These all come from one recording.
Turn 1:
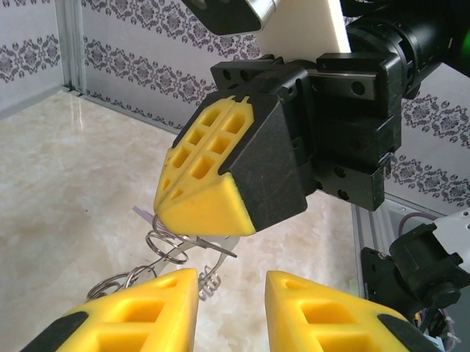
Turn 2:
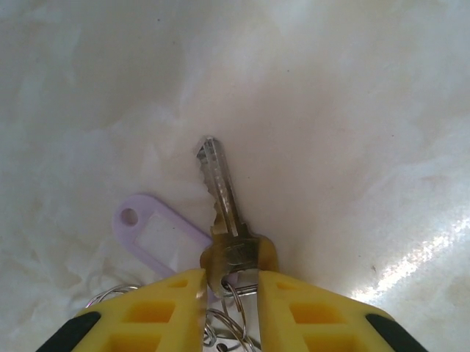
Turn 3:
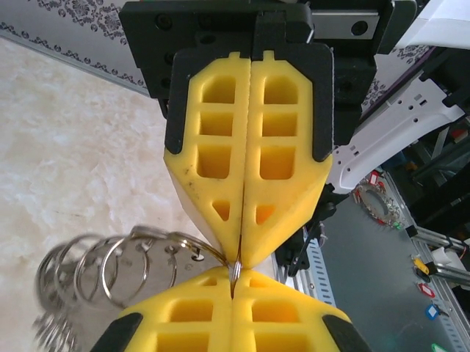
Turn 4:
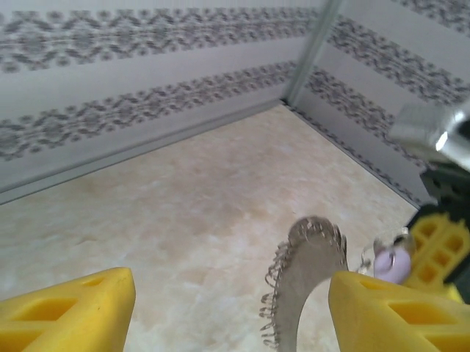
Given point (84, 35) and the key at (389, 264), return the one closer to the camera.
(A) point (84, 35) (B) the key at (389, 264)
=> B
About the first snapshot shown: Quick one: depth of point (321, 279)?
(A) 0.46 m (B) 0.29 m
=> A
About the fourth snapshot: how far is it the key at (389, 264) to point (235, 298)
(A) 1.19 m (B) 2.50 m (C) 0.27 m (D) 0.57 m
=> C
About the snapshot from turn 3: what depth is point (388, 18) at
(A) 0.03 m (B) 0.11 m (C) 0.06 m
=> B
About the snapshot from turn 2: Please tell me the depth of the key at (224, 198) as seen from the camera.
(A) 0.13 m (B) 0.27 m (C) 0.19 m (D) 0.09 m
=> D
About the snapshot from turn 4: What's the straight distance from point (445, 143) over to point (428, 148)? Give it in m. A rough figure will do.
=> 0.01 m
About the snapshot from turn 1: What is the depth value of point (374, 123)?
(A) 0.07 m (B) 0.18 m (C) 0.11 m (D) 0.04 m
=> C
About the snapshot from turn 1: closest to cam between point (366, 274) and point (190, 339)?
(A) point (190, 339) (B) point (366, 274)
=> A
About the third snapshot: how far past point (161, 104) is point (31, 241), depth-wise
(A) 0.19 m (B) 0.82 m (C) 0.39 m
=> A
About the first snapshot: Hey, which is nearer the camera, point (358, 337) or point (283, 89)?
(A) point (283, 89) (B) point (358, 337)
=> B
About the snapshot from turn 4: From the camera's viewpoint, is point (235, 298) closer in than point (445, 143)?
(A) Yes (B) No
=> B
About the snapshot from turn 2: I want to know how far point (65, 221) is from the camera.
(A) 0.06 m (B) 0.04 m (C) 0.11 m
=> C
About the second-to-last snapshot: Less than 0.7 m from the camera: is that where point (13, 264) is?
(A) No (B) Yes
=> B
